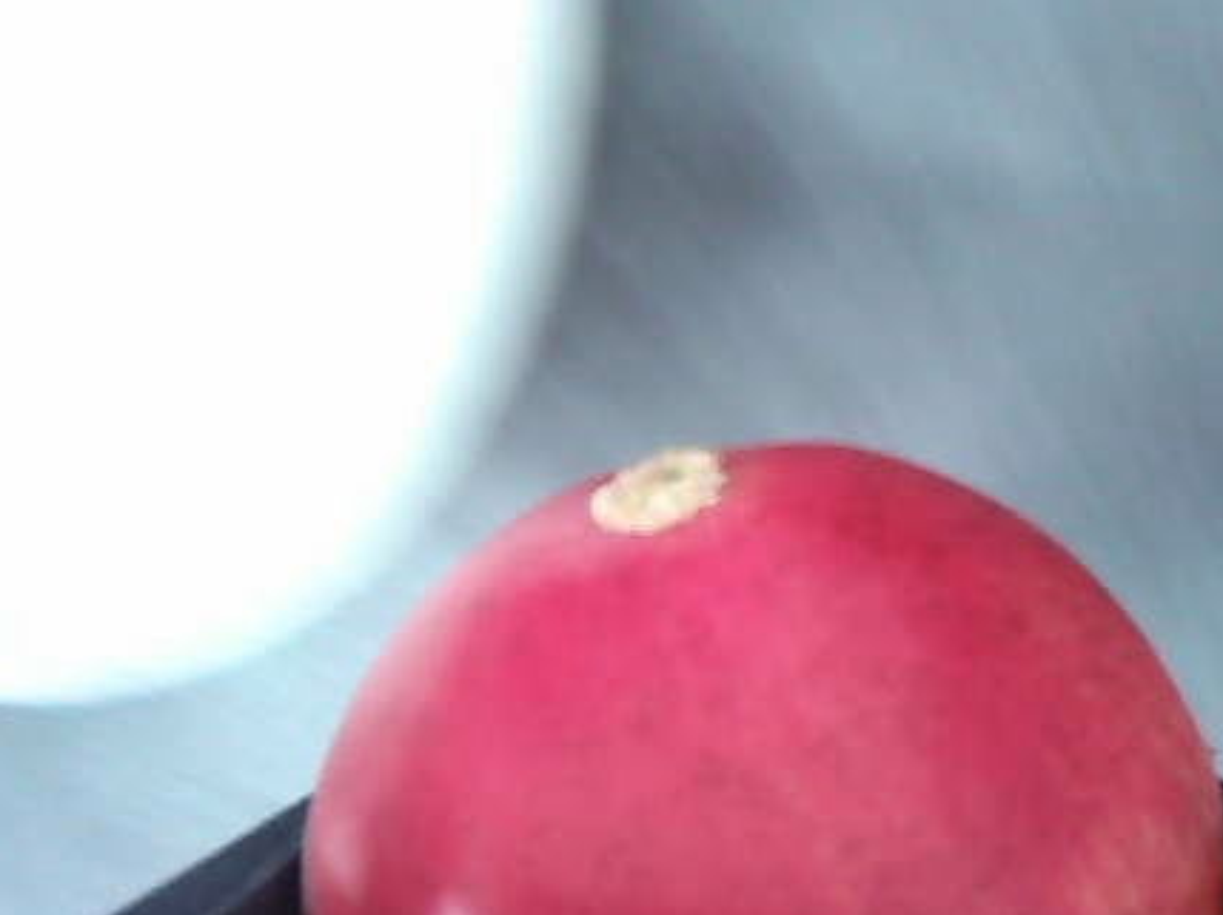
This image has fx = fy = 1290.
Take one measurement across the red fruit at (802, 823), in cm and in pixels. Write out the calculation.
Real span ≈ 6.6 cm
Edges: (312, 823), (1221, 823)
Span in the image = 1221 - 312 = 909 px
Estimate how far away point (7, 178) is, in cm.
18.4
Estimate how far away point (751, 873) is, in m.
0.077
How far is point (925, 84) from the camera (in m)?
0.162
